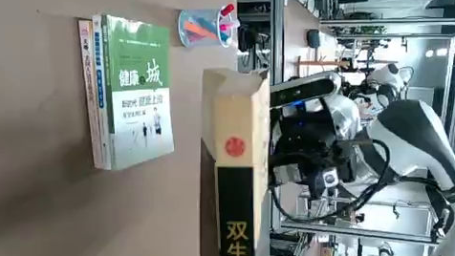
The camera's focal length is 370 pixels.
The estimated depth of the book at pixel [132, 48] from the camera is 60.6 centimetres.
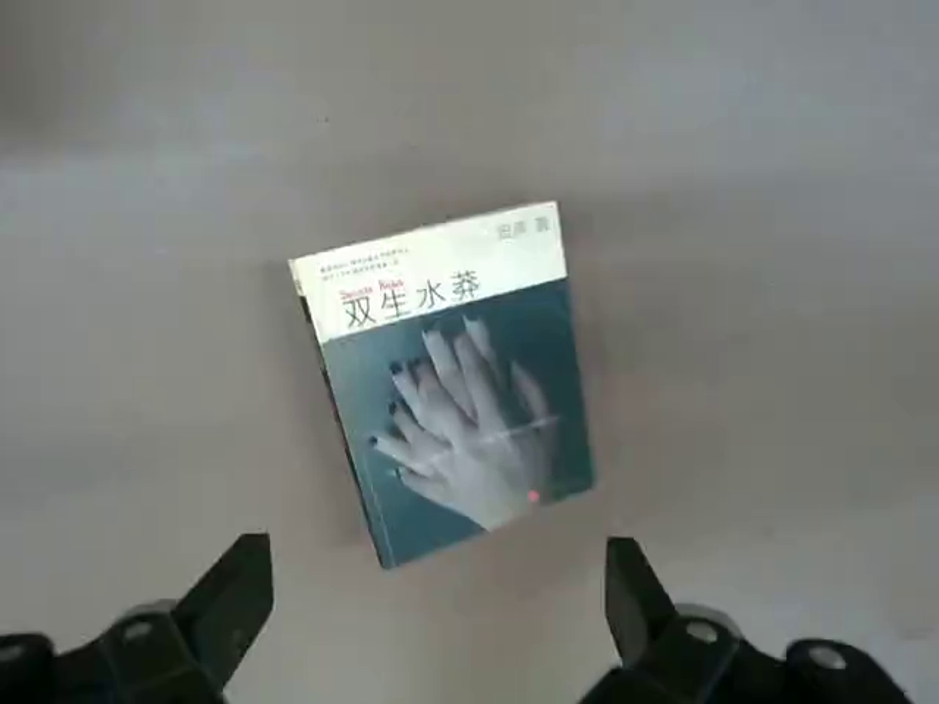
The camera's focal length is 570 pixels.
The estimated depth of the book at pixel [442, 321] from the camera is 35.6 centimetres.
